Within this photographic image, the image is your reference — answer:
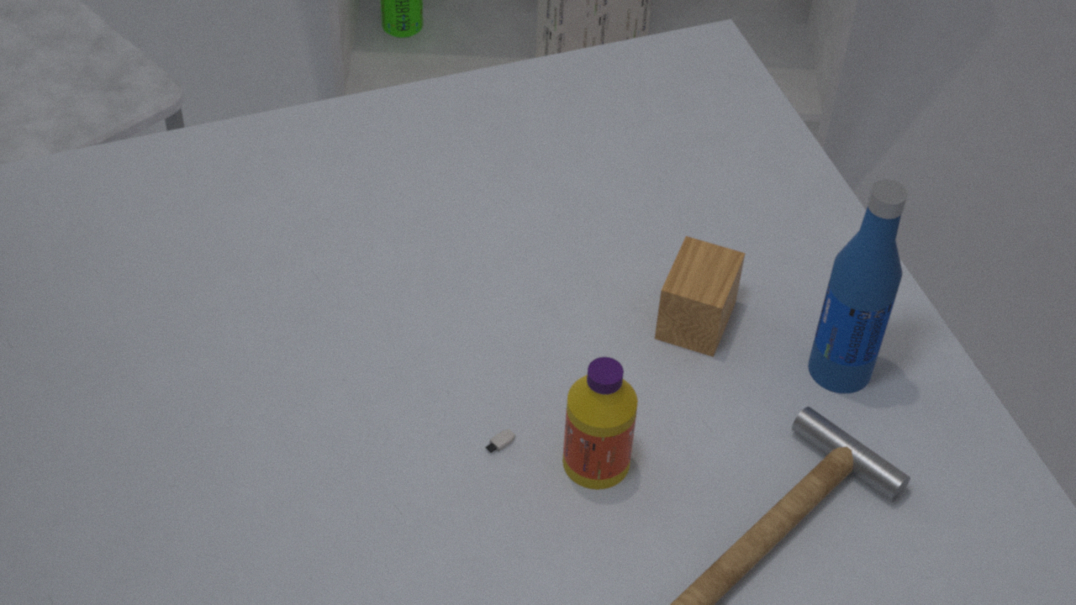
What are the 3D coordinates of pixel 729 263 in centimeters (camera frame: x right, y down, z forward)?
(18.0, -3.7, 143.4)

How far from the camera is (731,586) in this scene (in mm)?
1261

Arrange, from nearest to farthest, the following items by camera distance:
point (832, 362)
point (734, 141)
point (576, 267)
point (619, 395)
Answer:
point (619, 395)
point (832, 362)
point (576, 267)
point (734, 141)

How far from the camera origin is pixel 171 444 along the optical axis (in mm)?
1356

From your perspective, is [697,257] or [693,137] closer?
[697,257]

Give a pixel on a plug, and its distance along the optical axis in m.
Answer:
(500, 440), 1.361 m

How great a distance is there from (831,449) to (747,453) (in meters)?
0.074

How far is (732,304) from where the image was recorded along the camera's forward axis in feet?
4.827

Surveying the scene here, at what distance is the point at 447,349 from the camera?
144.1 cm

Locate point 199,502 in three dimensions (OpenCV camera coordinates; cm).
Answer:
(-29.2, 17.2, 131.5)

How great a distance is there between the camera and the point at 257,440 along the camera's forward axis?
136.2 cm

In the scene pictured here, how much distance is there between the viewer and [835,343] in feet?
4.519

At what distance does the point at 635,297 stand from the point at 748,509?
0.263 m

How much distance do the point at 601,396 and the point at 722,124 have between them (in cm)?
51.1

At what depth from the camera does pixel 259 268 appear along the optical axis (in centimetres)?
150.3

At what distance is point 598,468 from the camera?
1314mm
